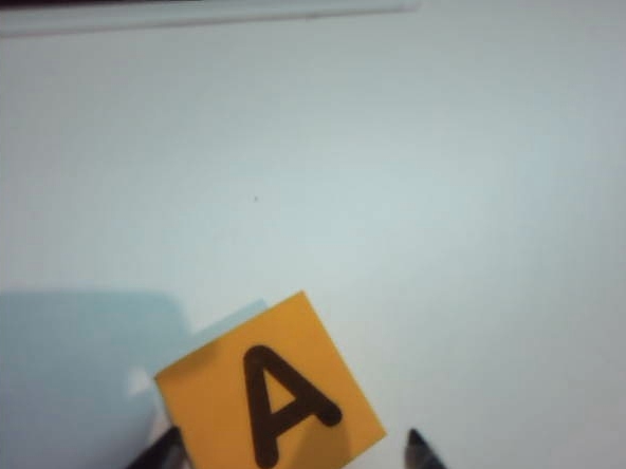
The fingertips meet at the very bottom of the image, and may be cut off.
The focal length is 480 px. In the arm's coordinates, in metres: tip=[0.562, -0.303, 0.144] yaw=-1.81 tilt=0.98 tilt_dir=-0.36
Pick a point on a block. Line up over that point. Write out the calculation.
Block: pixel (268, 407)
Where the gripper would land: (278, 458)
Gap right in the image: about -0.004 m
Gap up in the image: about 0.012 m
Image right, in the arm's axes = (cos(yaw), sin(yaw)) = (cos(-1.81), sin(-1.81)) = (-0.237, -0.972)
Image up, in the arm's axes = (-sin(yaw), cos(yaw)) = (0.972, -0.237)
Move = gap right * image right + gap up * image up = -0.004 * (-0.237, -0.972) + 0.012 * (0.972, -0.237) = (0.013, 0.001) m
Goal = tip + move = (0.562, -0.303) + (0.013, 0.001) = (0.575, -0.302) m
Length of the move = sqrt(0.013^2 + 0.001^2) = 0.013 m
Lined up to begin with (within 0.02 m)? 0.013 < 0.02, so yes
